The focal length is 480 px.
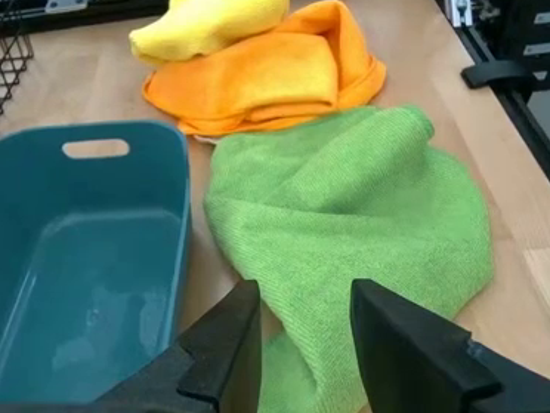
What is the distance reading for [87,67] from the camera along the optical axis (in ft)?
1.752

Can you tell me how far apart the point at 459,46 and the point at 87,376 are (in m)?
0.462

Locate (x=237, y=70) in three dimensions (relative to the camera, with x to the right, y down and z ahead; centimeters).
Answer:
(-3.3, -11.9, 42.4)

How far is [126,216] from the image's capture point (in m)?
0.373

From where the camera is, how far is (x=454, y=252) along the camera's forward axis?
0.304 metres

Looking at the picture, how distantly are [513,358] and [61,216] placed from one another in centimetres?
33.1

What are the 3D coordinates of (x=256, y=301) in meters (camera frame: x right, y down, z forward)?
(-0.004, 0.019, 0.096)

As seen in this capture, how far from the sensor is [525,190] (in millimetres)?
367

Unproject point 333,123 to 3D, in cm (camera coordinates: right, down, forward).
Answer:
(5.1, -7.2, 42.4)

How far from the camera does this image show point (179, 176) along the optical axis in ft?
1.121

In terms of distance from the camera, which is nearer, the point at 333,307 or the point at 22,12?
the point at 333,307

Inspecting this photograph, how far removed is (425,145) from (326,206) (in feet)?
0.282

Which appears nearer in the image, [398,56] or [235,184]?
[235,184]

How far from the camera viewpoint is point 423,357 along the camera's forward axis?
6.9 centimetres

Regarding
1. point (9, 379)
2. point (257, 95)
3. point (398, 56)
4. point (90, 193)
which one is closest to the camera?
point (9, 379)

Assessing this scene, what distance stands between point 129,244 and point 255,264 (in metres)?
0.130

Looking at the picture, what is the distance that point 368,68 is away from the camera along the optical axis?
45.2 cm

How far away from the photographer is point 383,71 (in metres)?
0.461

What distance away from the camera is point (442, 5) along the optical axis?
0.556m

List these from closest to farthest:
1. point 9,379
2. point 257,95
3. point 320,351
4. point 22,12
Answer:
point 320,351, point 9,379, point 257,95, point 22,12

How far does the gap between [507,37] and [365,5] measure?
0.217 metres

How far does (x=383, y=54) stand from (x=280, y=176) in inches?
9.30

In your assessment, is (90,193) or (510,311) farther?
(90,193)
